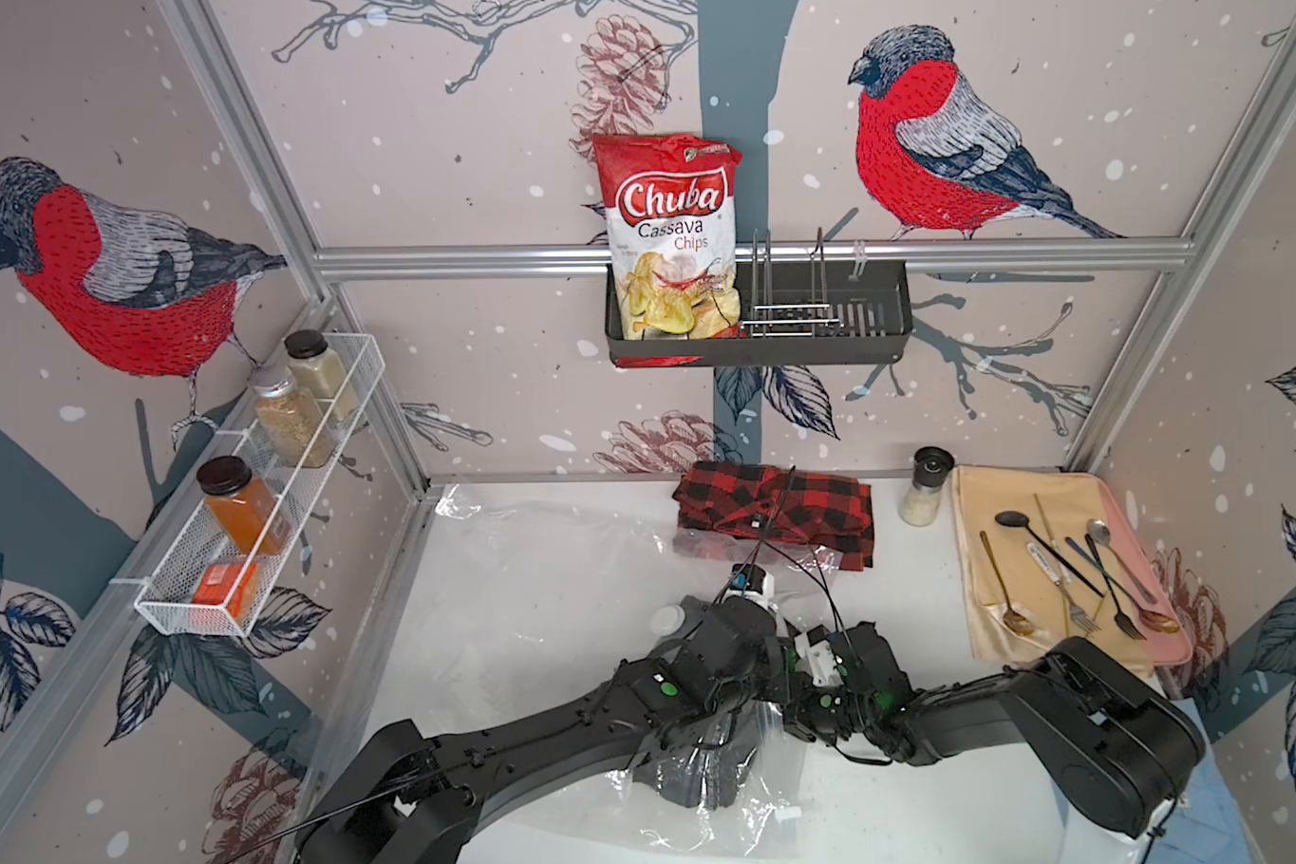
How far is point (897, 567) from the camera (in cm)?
110.1
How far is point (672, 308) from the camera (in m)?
0.877
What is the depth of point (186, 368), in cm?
76.2
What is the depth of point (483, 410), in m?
1.196
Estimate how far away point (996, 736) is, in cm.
61.1
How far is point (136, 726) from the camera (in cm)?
68.4
